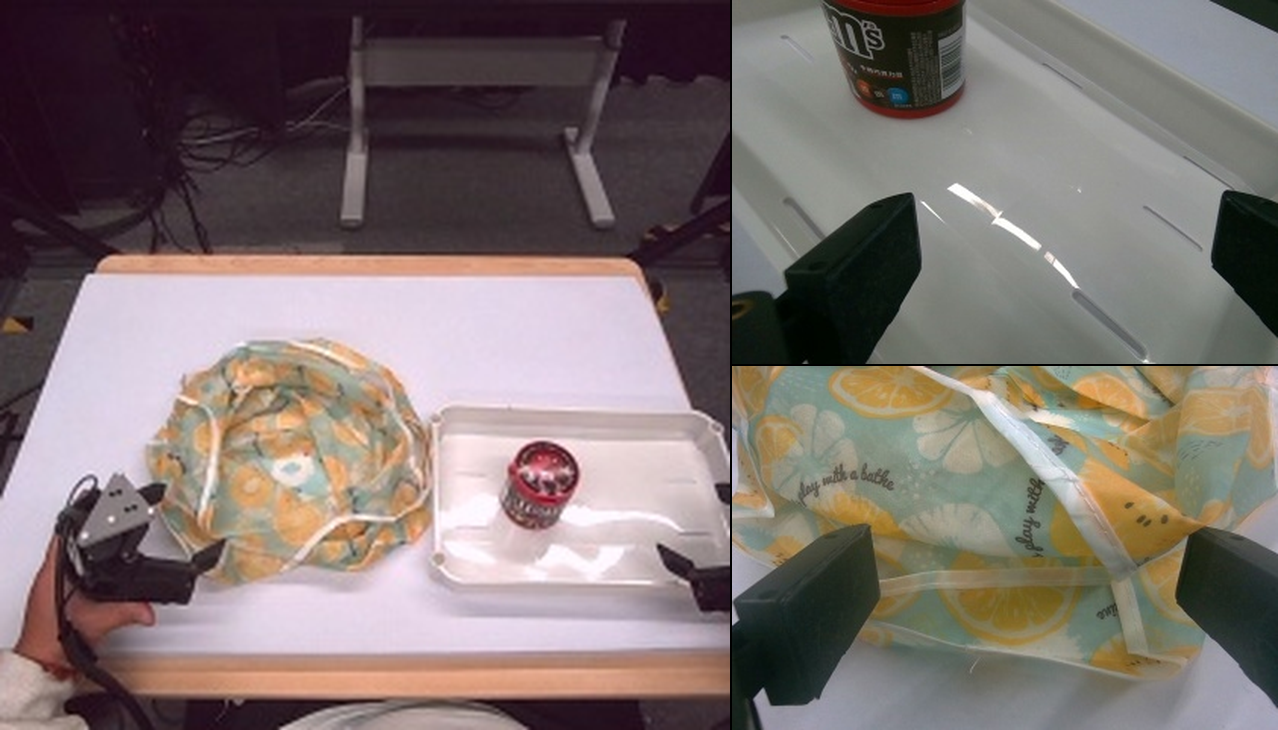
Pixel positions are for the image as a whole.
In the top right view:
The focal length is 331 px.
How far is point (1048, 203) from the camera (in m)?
0.170
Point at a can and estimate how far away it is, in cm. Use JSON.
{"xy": [902, 58], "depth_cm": 15.4}
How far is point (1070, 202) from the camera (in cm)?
17.4
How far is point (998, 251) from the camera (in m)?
0.150
